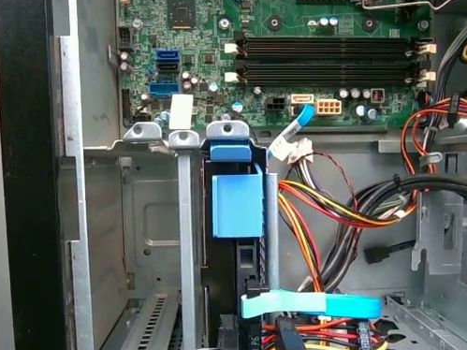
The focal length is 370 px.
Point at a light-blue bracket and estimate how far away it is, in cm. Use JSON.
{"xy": [340, 306], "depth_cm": 15.0}
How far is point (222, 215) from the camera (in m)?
0.153
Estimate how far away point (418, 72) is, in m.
0.281
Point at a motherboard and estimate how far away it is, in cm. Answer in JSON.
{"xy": [263, 39], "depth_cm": 28.0}
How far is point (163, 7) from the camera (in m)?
0.279
